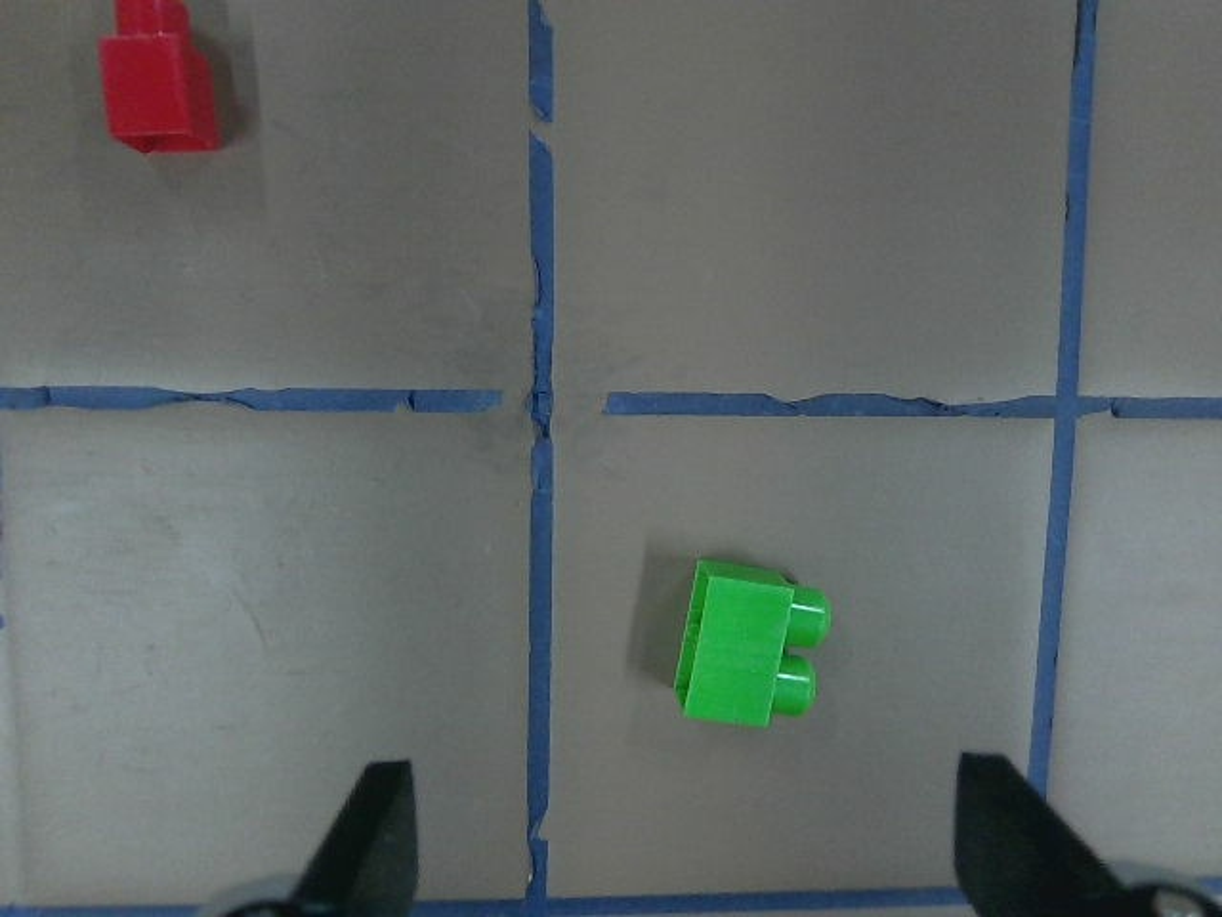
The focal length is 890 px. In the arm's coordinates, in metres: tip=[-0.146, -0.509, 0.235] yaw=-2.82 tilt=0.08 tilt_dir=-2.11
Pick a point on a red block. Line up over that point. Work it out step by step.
Red block: at (155, 75)
Where the gripper would land: (611, 555)
Gap right in the picture ≈ -0.172 m
Gap up in the picture ≈ 0.196 m
Picture right, in the arm's axes = (cos(yaw), sin(yaw)) = (cos(-2.82), sin(-2.82)) = (-0.949, -0.316)
Picture up, in the arm's axes = (-sin(yaw), cos(yaw)) = (0.316, -0.949)
Move = gap right × picture right + gap up × picture up = -0.172 × (-0.949, -0.316) + 0.196 × (0.316, -0.949) = (0.225, -0.132) m
Goal = tip + move = (-0.146, -0.509) + (0.225, -0.132) = (0.079, -0.641) m
Length of the move = √(0.225² + (-0.132)²) = 0.261 m
Lined up already (within 0.02 m)? 0.261 ≥ 0.02, so no
